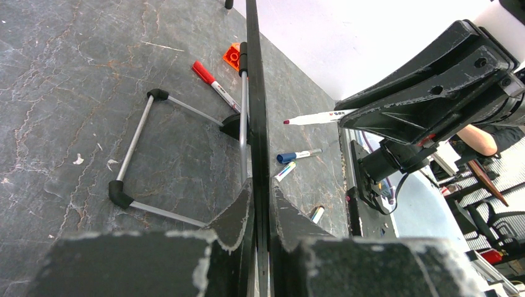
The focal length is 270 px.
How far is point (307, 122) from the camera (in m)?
0.241
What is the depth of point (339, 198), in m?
0.475
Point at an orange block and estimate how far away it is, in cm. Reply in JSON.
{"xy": [230, 57], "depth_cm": 48.6}
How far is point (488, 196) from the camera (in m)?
3.150
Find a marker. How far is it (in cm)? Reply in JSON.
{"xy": [327, 117], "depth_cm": 24.4}
